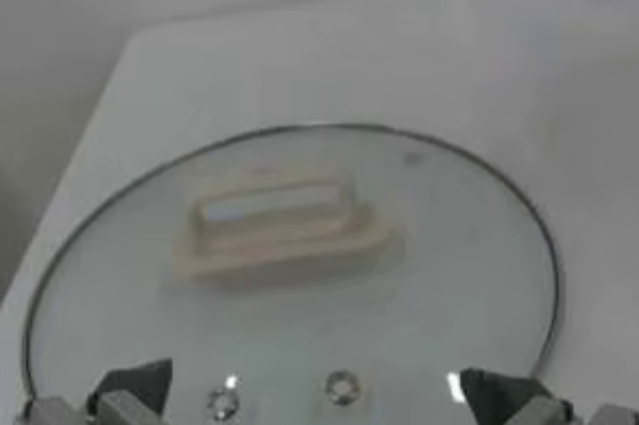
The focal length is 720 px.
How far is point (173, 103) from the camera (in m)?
0.56
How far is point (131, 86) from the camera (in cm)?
59.9
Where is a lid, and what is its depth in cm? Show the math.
Location: (323, 262)
Opposite edges: (42, 283), (559, 283)
Size in the image = 559 − 42 = 517 px
True size ≈ 28.1 cm
Depth = focal length × true size ÷ size in the image = 720 × 28.1 ÷ 517 = 39.1 cm
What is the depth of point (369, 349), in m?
0.34
